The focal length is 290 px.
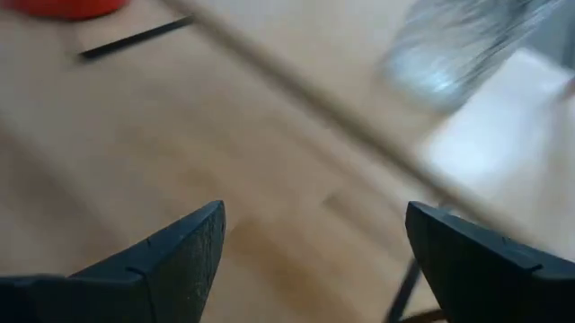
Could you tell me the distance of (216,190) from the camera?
266mm

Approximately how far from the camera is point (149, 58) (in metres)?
0.34

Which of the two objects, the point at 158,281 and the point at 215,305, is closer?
the point at 158,281

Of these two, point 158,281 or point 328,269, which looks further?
point 328,269

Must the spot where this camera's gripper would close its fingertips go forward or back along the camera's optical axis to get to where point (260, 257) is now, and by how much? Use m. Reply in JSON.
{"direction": "forward", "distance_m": 0.130}

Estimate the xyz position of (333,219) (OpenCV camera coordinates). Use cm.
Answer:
(4.0, 5.5, 27.7)

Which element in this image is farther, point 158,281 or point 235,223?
point 235,223

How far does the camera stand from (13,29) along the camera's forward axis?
32.3cm

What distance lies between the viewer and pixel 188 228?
0.268ft

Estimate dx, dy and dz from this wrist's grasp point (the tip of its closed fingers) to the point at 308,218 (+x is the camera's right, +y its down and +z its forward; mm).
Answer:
(5, 34, 162)

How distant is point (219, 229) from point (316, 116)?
272 millimetres

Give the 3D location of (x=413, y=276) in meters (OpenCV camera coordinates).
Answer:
(0.110, 0.104, 0.262)

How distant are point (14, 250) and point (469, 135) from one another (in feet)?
1.61

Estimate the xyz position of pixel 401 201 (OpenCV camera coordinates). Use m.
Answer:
(0.116, 0.042, 0.308)

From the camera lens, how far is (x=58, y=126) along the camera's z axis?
10.45 inches

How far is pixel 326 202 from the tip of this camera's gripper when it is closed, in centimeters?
18.0

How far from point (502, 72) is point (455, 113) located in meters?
0.22

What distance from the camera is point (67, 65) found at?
0.31 meters

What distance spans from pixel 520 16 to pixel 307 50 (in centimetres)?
25.7

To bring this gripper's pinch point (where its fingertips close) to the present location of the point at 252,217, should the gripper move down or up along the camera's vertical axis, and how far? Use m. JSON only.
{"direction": "down", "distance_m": 0.031}

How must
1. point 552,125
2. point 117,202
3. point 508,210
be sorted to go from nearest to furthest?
point 117,202, point 508,210, point 552,125

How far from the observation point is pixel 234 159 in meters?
0.29

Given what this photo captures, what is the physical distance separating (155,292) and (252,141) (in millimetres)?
252

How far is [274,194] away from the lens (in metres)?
0.28

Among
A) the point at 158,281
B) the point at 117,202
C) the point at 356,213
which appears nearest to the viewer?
the point at 158,281

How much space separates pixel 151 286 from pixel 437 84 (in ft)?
1.47

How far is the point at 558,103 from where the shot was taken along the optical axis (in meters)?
0.52
